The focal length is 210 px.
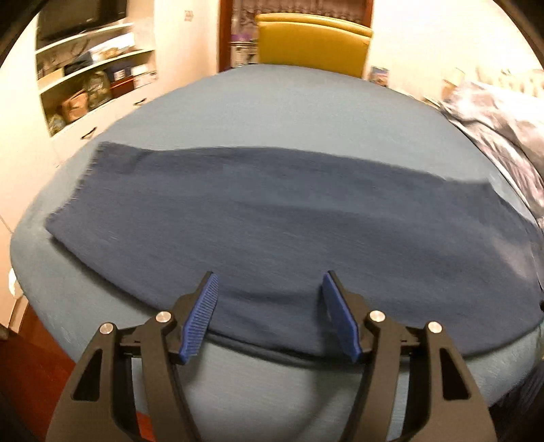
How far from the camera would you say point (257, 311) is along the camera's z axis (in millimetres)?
130

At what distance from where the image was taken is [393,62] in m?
1.394

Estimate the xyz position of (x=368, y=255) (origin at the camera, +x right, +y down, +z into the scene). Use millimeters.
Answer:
(78, 26, 159)

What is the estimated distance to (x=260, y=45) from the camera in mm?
1150

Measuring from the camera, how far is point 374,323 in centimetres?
7.1

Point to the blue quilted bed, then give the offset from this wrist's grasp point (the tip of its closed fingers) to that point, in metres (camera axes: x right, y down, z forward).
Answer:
[289,108], offset (0.037, -0.285, 0.279)

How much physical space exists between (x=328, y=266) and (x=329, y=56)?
5.351ft

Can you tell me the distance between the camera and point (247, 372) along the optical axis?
0.357ft

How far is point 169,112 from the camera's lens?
1.292 feet

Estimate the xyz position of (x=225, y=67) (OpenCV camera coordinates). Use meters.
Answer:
(-0.558, -1.870, 1.972)

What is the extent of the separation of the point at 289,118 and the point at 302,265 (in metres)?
0.315

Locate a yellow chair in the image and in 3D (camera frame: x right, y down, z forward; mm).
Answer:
[313,44], at (290, -1273, 1071)

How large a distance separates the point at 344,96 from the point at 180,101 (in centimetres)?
51.3

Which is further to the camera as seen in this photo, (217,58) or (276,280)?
(217,58)

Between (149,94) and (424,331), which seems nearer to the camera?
(424,331)

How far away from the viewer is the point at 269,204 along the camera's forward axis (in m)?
0.192

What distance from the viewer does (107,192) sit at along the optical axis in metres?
0.199

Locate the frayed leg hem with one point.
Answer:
(78, 190)

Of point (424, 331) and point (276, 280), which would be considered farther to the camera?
point (276, 280)

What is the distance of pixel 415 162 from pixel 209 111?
42.3 centimetres
